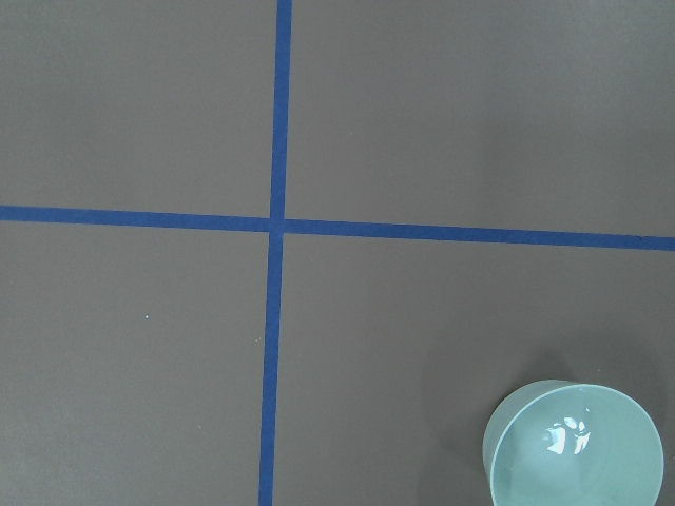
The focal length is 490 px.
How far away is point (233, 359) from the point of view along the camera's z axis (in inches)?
13.55

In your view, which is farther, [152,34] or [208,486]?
[208,486]

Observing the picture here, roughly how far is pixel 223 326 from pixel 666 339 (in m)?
0.33

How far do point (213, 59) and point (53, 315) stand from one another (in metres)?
0.21

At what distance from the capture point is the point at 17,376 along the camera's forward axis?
0.34 meters

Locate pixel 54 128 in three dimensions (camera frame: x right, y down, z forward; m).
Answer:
(-0.189, -0.085, 0.326)

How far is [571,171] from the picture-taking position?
352 mm

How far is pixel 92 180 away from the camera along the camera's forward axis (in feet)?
1.08

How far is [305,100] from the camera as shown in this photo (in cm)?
33.6

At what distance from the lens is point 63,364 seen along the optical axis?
1.103 feet

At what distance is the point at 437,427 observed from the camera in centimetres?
35.8

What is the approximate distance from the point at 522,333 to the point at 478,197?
105 millimetres

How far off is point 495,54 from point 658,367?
0.859 ft

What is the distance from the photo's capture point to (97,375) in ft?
1.11

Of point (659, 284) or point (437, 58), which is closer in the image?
point (437, 58)

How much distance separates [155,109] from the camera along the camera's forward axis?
0.33 m

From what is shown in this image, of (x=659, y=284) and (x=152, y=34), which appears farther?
(x=659, y=284)

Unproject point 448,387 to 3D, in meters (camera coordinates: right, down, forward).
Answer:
(0.081, 0.096, 0.356)

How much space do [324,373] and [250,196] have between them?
13.5cm

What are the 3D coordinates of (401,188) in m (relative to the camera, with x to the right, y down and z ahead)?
(0.045, -0.047, 0.344)

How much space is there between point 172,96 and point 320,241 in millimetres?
140
